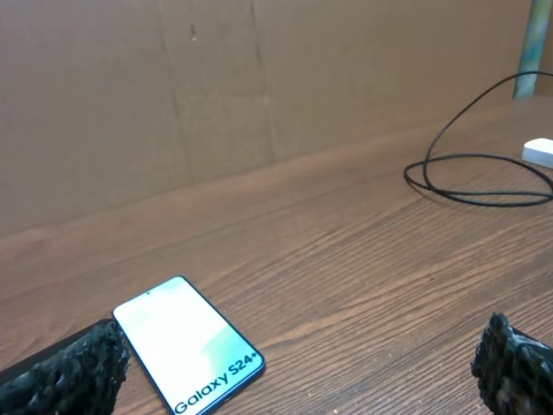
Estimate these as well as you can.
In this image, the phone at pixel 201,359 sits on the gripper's left.
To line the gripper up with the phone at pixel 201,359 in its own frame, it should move 8 centimeters left and 16 centimeters down.
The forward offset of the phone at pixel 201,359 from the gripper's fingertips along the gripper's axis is 14 centimeters.
